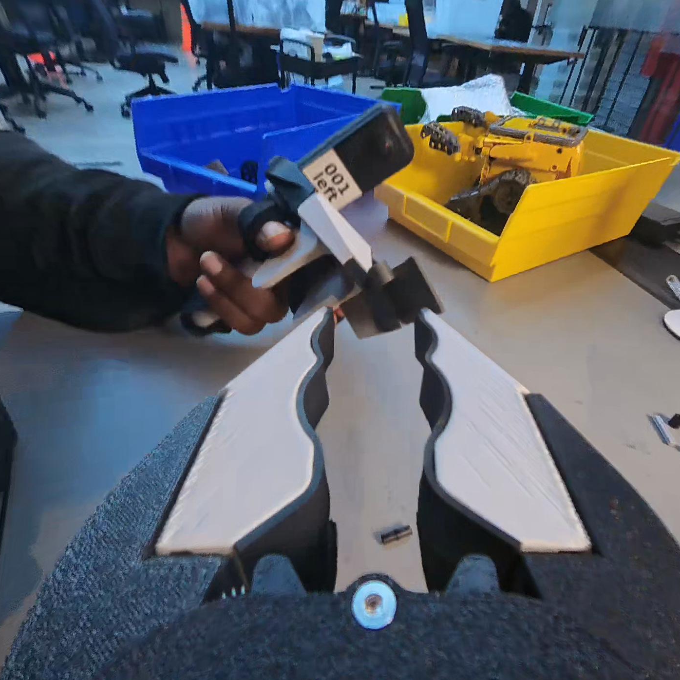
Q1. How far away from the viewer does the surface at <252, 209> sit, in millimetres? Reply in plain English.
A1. The estimated depth of the surface at <252, 209> from the camera is 236 mm.

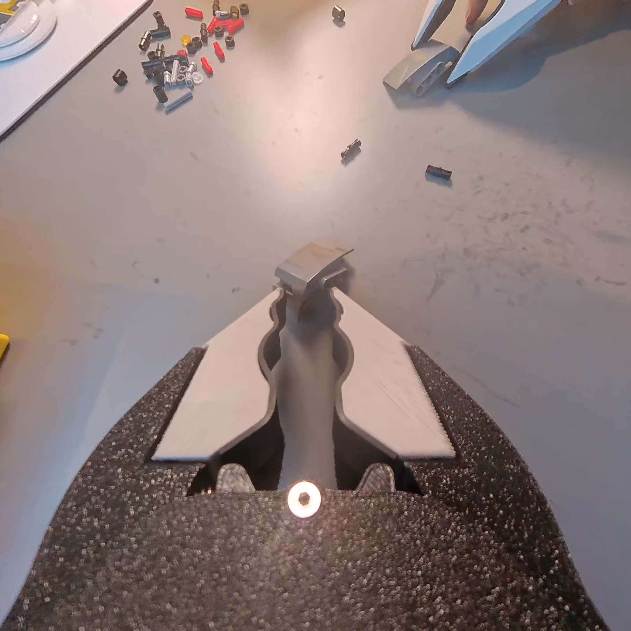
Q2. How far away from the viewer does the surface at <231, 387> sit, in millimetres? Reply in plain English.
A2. The estimated depth of the surface at <231, 387> from the camera is 80 mm.

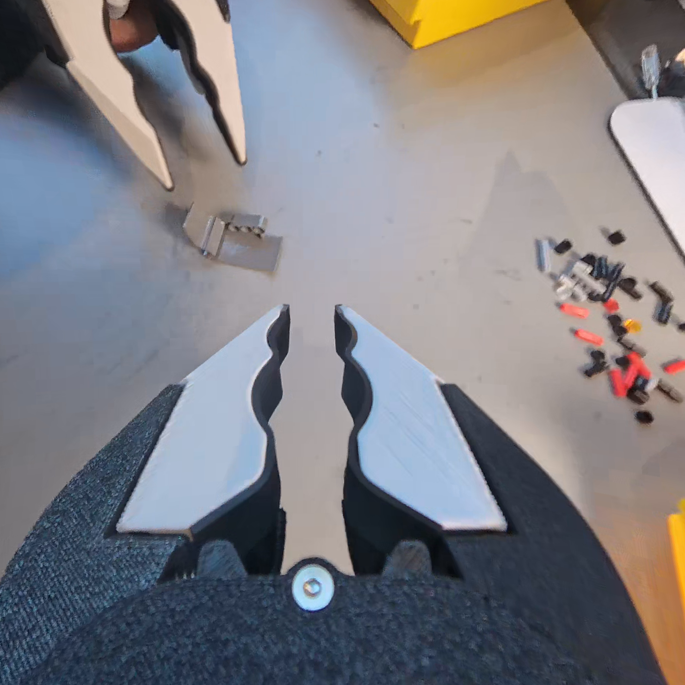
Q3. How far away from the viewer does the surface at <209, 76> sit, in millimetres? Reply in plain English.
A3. The estimated depth of the surface at <209, 76> from the camera is 189 mm.

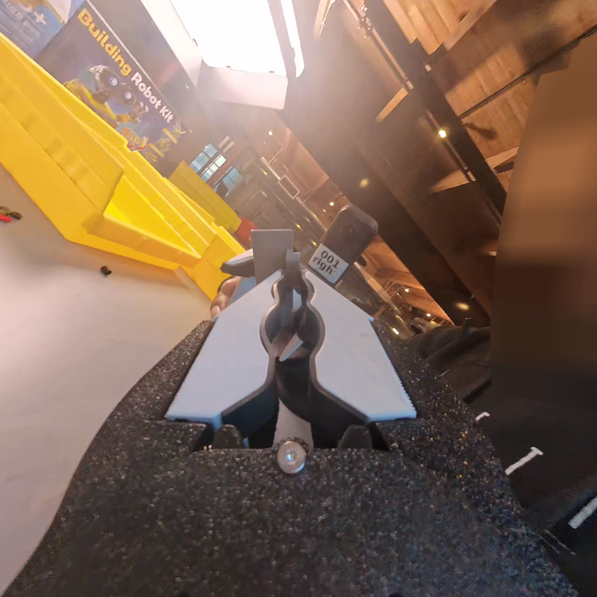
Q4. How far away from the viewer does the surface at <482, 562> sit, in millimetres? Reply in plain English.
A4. The estimated depth of the surface at <482, 562> from the camera is 40 mm.

